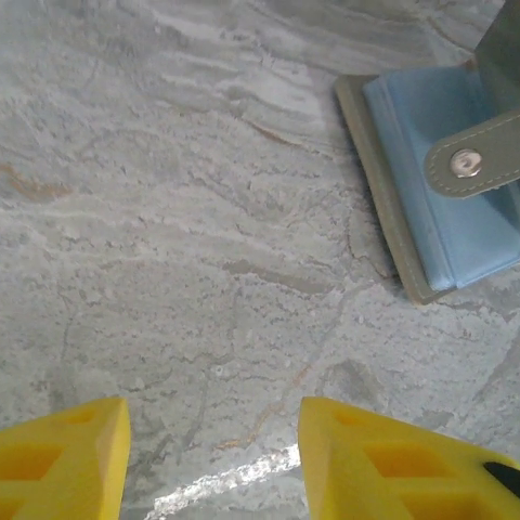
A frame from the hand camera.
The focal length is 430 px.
Prompt: If the picture stays fixed, which way must the frame move to put the metal snap in the centre, right or left?
Response: right

Prompt: Without any mirroring error, which side of the gripper does the metal snap show up on in the camera image, left or right?
Response: right

